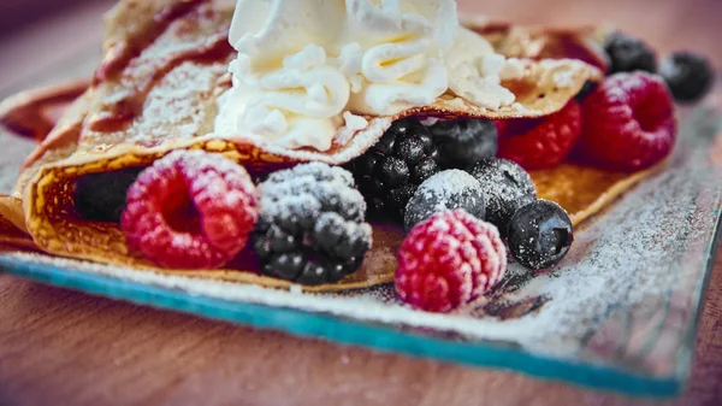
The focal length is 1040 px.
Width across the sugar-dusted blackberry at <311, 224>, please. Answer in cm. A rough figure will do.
2 cm
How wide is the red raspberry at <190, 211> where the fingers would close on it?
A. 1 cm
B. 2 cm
B
